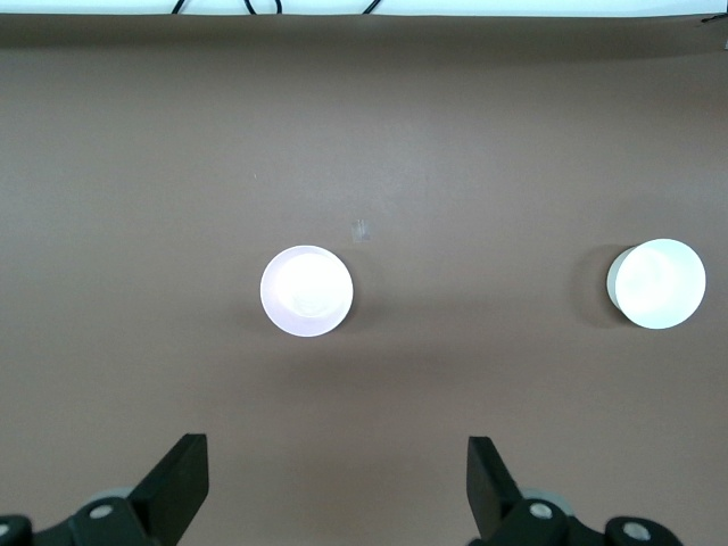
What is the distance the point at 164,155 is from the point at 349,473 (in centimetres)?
51.5

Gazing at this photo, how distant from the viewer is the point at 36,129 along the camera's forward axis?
0.588 metres

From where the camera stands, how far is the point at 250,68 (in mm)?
581

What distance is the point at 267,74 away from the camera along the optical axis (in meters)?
0.582

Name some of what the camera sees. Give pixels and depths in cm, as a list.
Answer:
- pink bowl (306,291): 60.7 cm
- white bowl (658,284): 59.8 cm

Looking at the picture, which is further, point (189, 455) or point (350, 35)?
point (350, 35)

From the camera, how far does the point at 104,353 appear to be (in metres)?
0.619

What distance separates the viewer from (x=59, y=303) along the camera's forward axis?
612mm

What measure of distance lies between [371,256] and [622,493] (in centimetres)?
50.4

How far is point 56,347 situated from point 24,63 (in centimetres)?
38.5

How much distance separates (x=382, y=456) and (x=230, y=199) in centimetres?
42.1

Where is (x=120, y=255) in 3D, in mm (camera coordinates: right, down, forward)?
(-342, -31, 605)

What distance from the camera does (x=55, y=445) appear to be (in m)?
0.633

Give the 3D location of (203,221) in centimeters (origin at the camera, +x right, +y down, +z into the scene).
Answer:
(-22.5, -7.8, 60.1)

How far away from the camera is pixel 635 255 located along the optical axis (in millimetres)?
578

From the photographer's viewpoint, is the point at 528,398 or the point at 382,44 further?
the point at 528,398

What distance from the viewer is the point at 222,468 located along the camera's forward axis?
0.636 metres
